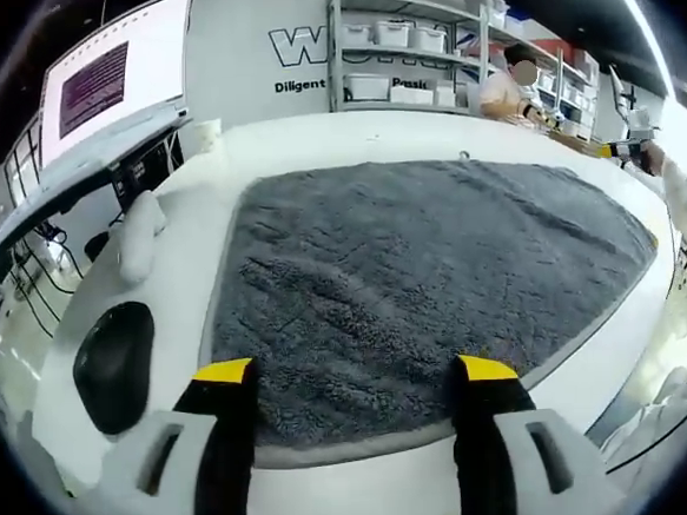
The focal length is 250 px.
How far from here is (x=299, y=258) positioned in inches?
7.70

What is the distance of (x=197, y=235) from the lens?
0.238m

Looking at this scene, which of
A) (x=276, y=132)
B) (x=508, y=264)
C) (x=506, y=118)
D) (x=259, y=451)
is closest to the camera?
(x=259, y=451)

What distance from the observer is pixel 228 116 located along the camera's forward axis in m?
2.439

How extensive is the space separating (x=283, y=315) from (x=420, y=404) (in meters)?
0.097

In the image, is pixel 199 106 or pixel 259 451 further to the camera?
pixel 199 106

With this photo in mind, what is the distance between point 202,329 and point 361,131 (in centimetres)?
59.9

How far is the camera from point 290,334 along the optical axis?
142mm

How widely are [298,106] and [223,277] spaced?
3.088 meters

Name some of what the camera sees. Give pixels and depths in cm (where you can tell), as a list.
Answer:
- monitor (118, 76)
- white table (324, 134): 56.9 cm
- seated person (507, 93): 112.8 cm
- grey towel (430, 276): 17.4 cm

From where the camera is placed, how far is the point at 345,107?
221.0 cm

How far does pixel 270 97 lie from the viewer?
2.458 meters

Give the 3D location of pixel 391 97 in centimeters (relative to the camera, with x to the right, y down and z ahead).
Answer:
(51.2, -174.3, 227.6)

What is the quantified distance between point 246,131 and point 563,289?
3.102 ft

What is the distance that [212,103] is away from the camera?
227.1cm

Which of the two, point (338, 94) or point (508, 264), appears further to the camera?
point (338, 94)

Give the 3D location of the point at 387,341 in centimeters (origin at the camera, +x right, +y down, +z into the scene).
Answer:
(2.5, 4.8, 13.6)

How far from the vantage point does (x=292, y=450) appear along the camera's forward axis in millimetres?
88
